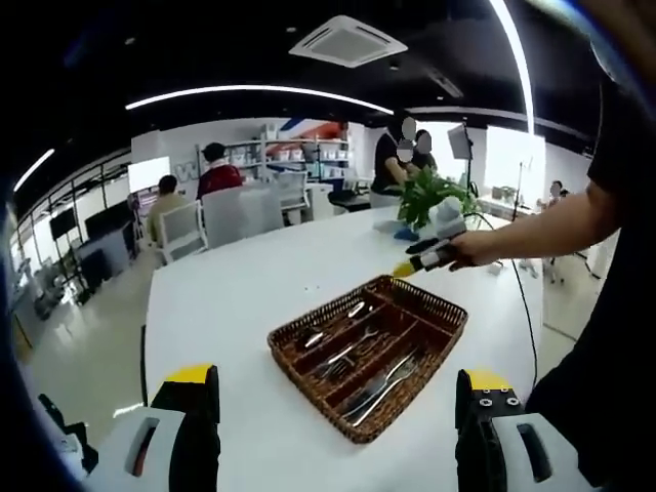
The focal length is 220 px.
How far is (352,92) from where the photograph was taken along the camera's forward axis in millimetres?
3499

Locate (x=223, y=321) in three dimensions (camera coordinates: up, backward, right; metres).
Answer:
(-0.138, -0.457, -0.281)

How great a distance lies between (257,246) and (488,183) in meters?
5.148

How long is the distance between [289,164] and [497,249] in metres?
4.797

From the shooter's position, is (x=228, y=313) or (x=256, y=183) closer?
(x=228, y=313)

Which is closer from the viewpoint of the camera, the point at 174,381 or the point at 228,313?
the point at 174,381

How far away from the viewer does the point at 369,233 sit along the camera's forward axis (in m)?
1.020

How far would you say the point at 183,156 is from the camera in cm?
312.4

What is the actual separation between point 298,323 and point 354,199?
189.0cm

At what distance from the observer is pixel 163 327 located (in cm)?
40.7

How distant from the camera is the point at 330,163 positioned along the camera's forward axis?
197.29 inches

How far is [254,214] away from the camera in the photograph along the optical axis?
113.2 cm

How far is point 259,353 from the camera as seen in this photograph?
383mm

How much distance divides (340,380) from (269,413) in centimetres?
13.3

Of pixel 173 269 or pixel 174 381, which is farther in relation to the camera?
pixel 173 269

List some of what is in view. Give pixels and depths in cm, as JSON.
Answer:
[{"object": "potted green plant", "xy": [431, 197], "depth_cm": 74.6}, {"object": "brown wicker cutlery tray", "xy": [297, 330], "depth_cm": 41.7}, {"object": "white table", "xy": [235, 298], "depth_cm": 54.3}]

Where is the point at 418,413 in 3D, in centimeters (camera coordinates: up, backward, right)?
(-23.6, -26.4, 12.5)

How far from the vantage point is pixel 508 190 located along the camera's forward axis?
9.458ft
